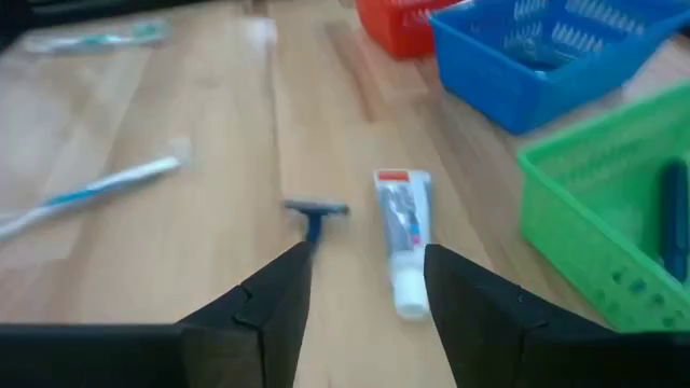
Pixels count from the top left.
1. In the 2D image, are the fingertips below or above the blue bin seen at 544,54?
below
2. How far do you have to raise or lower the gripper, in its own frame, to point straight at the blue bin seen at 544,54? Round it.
up 0.07 m
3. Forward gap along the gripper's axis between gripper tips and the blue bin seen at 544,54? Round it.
0.24 m
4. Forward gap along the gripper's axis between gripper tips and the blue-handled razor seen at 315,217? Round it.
0.10 m
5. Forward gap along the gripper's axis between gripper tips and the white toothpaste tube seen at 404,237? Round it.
0.07 m
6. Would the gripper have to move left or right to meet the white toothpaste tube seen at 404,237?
right
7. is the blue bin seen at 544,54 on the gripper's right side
yes
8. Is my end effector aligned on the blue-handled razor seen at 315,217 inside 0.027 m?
no
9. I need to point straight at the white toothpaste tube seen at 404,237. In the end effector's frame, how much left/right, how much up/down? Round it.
right 0.02 m / down 0.03 m
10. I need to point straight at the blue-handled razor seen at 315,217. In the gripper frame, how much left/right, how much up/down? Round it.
left 0.03 m / down 0.03 m
